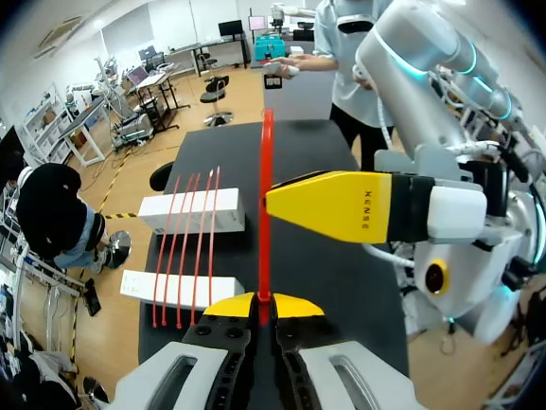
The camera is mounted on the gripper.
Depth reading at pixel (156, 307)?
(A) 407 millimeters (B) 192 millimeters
A
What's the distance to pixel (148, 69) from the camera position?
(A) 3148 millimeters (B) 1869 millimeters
A
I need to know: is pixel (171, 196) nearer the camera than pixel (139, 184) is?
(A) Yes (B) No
A
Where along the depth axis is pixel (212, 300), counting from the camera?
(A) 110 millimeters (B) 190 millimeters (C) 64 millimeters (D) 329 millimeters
D
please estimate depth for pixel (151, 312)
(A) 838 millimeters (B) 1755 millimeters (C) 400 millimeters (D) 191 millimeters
C
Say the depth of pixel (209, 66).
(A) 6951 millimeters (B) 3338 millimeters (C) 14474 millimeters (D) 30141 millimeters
B
